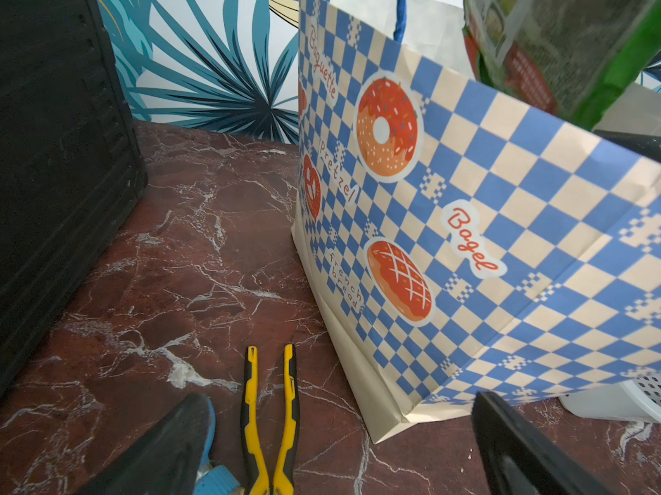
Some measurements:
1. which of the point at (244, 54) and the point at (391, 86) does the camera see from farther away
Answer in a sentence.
The point at (244, 54) lies farther out.
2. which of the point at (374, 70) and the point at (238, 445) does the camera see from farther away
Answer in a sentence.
The point at (238, 445) lies farther out.
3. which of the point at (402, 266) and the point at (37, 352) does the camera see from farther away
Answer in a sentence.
The point at (37, 352) lies farther out.
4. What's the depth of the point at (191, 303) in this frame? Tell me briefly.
320 millimeters, roughly.
